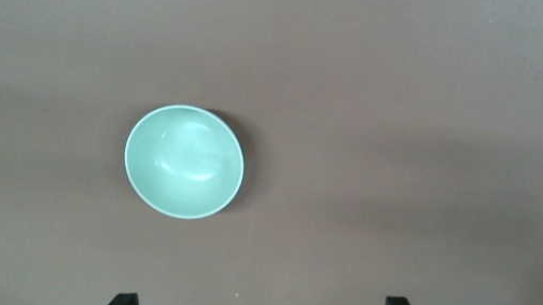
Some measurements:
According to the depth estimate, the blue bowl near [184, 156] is 52 centimetres from the camera.
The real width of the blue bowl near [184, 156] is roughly 13 centimetres.
